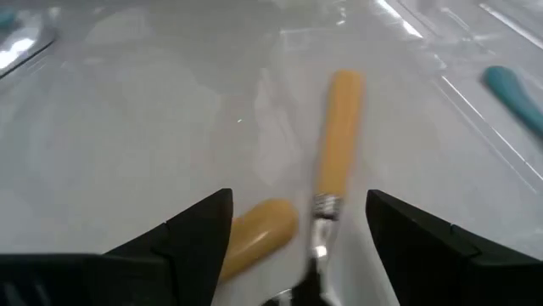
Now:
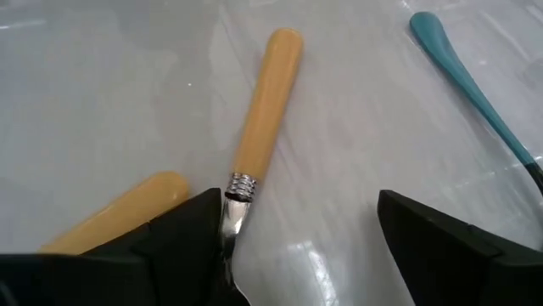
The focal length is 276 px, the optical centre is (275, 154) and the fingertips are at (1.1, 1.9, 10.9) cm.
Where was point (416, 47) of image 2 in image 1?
[492, 98]
